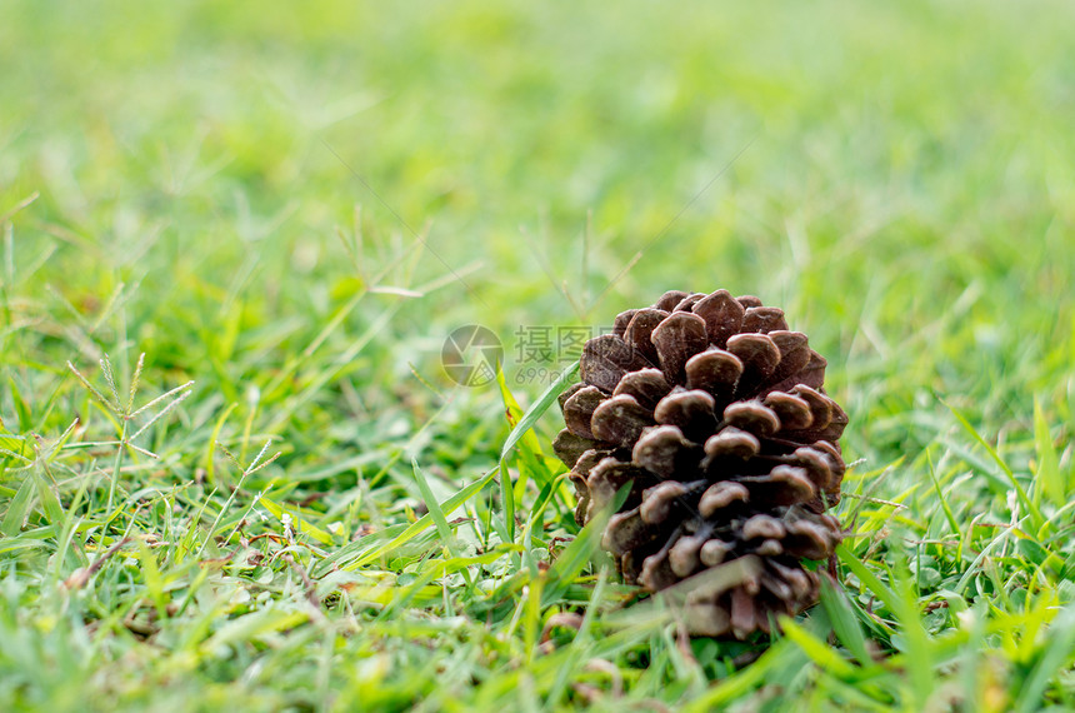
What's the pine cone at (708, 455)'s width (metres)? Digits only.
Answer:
0.057
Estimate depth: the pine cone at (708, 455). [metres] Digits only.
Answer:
0.241
